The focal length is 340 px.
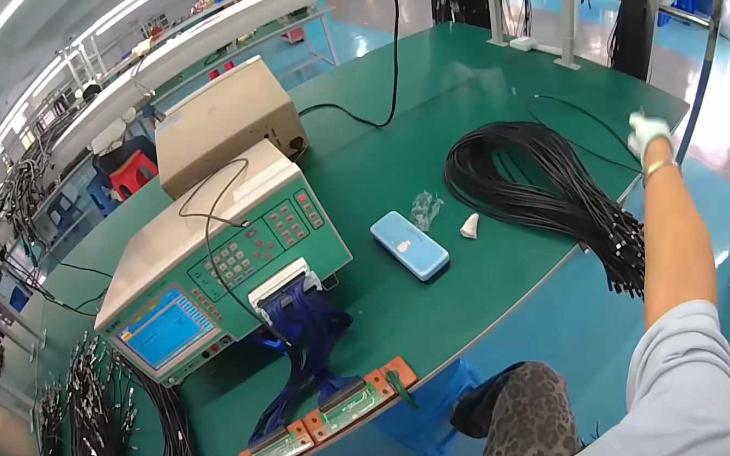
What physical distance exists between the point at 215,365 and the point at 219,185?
0.343 metres

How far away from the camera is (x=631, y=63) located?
2.665ft

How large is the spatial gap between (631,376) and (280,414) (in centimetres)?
47.7

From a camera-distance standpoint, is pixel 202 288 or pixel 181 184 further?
pixel 181 184

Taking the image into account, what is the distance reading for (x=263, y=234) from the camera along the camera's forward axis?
0.448 m

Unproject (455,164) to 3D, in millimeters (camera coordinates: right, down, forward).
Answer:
(193, -137, 692)

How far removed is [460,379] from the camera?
0.725 metres

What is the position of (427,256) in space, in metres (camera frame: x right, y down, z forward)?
(0.104, 0.049, 0.551)

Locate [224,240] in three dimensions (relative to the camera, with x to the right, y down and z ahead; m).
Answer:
(-0.191, 0.020, 0.425)

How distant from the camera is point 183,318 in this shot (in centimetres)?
44.1

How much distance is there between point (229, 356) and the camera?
53.1cm

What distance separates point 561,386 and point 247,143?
2.965ft

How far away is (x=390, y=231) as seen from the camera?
2.013 ft

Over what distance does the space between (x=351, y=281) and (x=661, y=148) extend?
554 millimetres

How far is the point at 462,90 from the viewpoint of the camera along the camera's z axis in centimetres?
93.6

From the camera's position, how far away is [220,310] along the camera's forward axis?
46.4cm

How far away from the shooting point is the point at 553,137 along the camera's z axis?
0.635m

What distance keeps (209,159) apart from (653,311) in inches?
35.85

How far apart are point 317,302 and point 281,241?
9.7 centimetres
